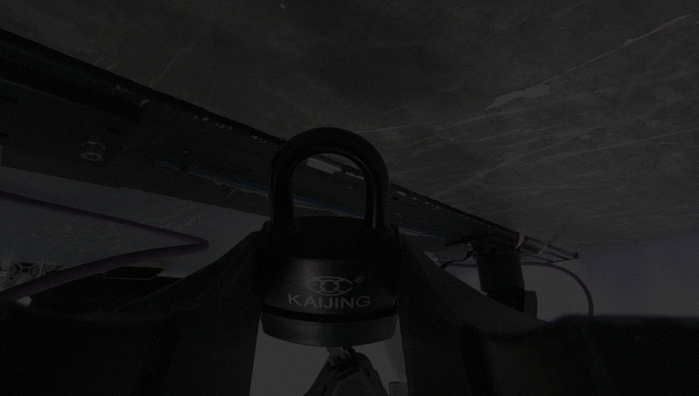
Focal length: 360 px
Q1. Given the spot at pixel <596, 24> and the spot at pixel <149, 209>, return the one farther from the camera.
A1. Comparing the spot at pixel <149, 209> and the spot at pixel <596, 24>, the more distant object is the spot at pixel <149, 209>.

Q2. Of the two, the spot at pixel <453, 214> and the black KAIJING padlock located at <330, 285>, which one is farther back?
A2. Of the spot at pixel <453, 214> and the black KAIJING padlock located at <330, 285>, the more remote from the camera is the spot at pixel <453, 214>.

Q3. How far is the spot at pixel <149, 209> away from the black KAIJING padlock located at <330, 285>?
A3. The 3D distance between the spot at pixel <149, 209> and the black KAIJING padlock located at <330, 285> comes to 25.7 cm.

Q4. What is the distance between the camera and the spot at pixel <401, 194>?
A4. The estimated depth of the spot at pixel <401, 194> from the camera is 32.3 cm.

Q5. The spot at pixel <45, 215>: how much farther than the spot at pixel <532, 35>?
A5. Relative to the camera, the spot at pixel <45, 215> is deeper than the spot at pixel <532, 35> by 17.1 cm.

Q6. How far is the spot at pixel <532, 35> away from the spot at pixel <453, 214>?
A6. Straight-line distance, the spot at pixel <532, 35> to the spot at pixel <453, 214>: 25.7 cm.

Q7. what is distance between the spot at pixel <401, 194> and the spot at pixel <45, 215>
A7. A string stretched from the spot at pixel <401, 194> to the spot at pixel <45, 215> would measure 32.6 cm.

